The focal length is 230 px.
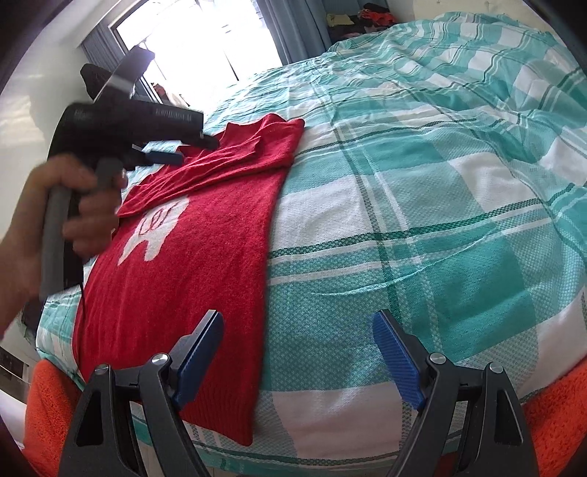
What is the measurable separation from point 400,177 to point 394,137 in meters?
0.09

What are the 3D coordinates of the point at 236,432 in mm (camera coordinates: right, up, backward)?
(-42, -126, -117)

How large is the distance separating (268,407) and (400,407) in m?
0.08

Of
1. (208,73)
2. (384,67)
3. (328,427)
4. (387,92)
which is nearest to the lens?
(328,427)

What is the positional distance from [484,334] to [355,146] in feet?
0.77

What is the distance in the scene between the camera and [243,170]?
0.896 ft

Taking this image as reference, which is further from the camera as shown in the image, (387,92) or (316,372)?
(387,92)

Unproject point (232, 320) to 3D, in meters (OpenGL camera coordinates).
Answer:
(-0.042, -0.045, -0.140)

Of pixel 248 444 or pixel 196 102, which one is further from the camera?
pixel 196 102

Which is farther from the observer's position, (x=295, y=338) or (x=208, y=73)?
(x=208, y=73)

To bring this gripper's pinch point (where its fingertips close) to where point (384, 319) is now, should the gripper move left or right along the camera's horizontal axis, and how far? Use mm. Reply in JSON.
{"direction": "right", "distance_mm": 40}

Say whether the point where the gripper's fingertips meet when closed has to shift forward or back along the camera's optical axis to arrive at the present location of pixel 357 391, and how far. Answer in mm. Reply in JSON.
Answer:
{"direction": "back", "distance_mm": 26}

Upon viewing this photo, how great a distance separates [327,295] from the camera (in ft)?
0.46

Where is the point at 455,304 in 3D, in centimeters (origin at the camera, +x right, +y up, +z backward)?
(9.3, -3.0, -10.6)

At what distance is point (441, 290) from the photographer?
0.11 meters

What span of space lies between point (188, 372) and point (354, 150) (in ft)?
0.84

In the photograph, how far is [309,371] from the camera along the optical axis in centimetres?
11.7

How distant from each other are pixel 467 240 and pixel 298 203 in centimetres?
14.5

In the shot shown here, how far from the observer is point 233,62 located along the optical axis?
6.095 feet

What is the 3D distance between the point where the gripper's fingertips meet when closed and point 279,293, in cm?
2.4

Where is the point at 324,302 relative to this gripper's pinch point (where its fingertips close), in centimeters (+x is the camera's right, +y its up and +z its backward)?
(1.6, 0.6, -0.7)

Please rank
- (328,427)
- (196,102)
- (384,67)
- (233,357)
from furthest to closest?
(196,102), (384,67), (233,357), (328,427)

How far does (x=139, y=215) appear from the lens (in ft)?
1.04

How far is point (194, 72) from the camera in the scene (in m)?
2.05

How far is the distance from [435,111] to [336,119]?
0.532 feet

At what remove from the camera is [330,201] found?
0.19 m

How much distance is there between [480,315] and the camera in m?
0.10
